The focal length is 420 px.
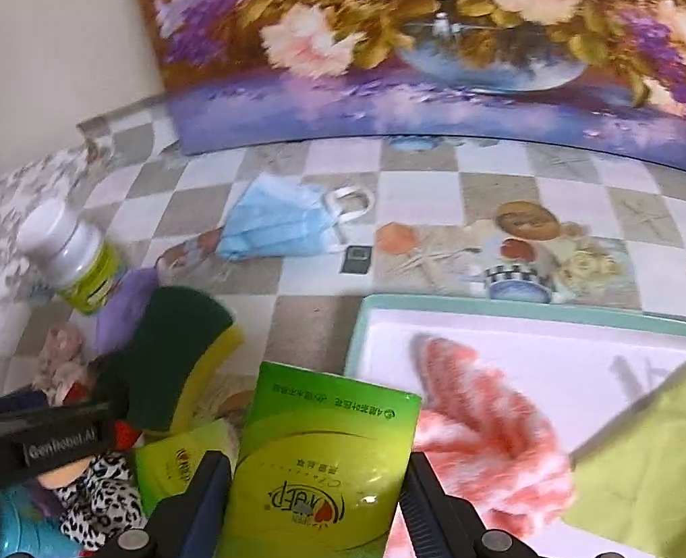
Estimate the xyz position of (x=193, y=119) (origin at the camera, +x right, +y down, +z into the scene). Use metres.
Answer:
(-0.146, -0.168, 0.382)

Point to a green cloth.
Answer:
(667,470)

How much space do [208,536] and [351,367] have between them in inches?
5.75

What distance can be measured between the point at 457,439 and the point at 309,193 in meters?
0.204

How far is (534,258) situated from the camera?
0.899 ft

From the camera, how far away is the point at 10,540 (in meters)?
0.130

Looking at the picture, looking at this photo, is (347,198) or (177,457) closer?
(177,457)

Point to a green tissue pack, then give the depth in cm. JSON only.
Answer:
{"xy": [323, 477], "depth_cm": 9.7}

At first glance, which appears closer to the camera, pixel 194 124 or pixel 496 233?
pixel 496 233

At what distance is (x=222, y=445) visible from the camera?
0.208 metres

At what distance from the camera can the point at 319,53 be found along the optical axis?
12.97 inches

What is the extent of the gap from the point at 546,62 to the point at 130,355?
40.3cm

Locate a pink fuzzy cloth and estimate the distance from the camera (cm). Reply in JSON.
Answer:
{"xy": [492, 436], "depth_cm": 17.8}

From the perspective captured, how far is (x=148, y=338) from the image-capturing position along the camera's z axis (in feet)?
0.824

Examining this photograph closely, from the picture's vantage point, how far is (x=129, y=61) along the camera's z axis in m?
0.431

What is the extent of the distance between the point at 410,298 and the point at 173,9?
33.9 centimetres

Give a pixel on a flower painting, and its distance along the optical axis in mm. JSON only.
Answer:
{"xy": [438, 11], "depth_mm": 290}

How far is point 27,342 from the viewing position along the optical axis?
1.010 ft

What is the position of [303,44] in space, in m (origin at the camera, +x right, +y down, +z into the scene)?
(-0.030, -0.210, 0.326)

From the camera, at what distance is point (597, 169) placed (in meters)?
0.319

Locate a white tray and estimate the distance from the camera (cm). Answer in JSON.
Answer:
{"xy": [519, 315], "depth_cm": 23.1}

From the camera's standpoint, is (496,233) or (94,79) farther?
(94,79)
